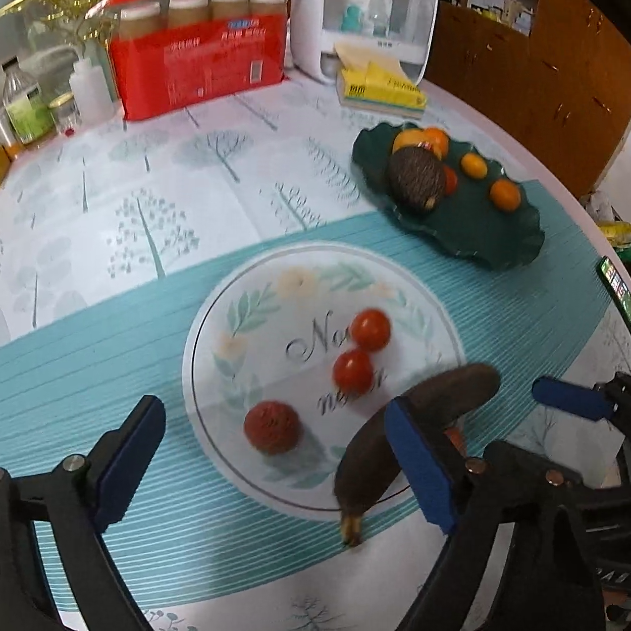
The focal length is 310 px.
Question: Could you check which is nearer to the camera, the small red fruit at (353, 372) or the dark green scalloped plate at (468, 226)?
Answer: the small red fruit

